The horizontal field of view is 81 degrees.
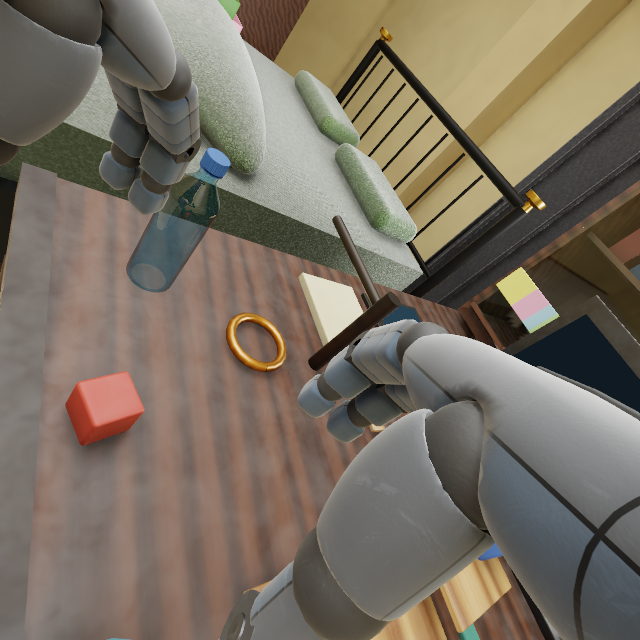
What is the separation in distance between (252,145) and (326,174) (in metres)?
0.721

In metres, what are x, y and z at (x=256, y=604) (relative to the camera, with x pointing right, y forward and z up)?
(-0.015, 0.087, -0.066)

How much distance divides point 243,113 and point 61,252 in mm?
1072

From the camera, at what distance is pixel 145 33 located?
0.109 m

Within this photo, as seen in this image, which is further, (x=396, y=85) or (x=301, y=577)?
(x=396, y=85)

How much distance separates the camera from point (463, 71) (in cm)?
320.1

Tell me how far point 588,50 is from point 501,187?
1.583 meters

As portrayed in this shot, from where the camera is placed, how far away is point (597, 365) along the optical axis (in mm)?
940

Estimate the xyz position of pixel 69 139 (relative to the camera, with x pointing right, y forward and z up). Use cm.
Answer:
(-63.5, 94.2, 45.7)

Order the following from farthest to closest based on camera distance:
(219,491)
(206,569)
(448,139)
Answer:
(448,139)
(219,491)
(206,569)

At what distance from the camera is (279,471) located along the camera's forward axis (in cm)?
49.9

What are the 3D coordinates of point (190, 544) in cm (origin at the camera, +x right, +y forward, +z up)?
(-13.3, 38.1, -23.0)

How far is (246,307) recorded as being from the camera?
0.647m

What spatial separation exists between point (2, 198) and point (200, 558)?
1.073 meters

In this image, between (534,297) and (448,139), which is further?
(448,139)

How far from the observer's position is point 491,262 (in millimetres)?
2571

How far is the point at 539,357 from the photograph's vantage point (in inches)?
40.84

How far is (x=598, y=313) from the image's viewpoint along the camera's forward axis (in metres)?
0.955

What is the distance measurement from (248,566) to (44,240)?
46.2cm

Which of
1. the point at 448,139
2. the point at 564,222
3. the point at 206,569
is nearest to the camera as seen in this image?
the point at 206,569

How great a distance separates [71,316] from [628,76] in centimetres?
329.3

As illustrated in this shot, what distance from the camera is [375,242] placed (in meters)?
1.817

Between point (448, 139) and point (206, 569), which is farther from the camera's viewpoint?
point (448, 139)
